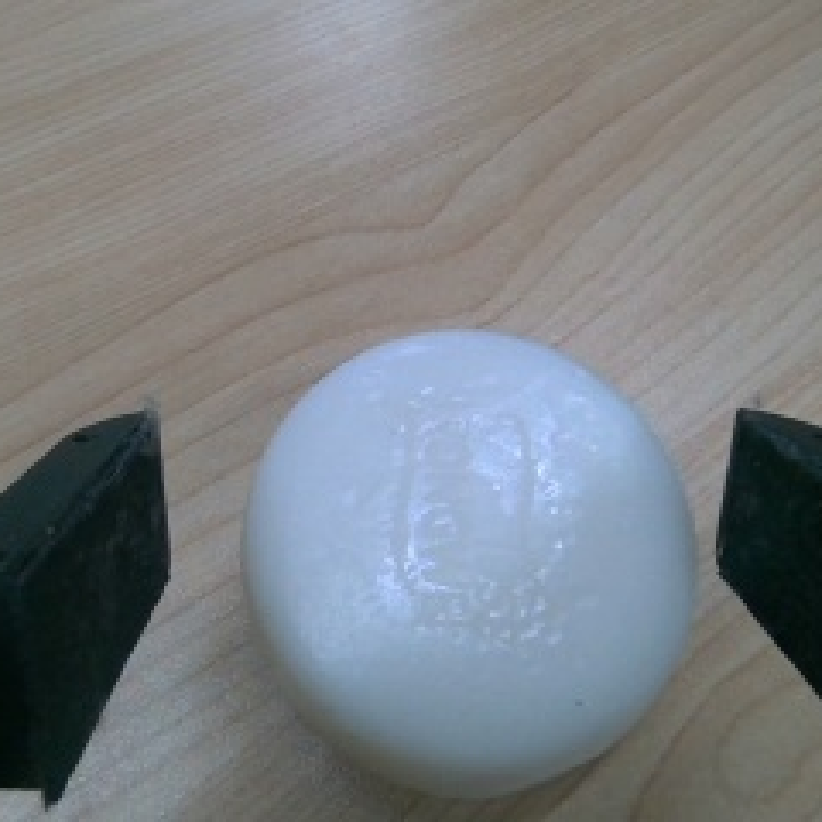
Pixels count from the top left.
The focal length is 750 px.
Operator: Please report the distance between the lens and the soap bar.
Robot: approx. 9.8 centimeters
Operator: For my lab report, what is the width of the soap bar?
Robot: approx. 6.2 centimeters
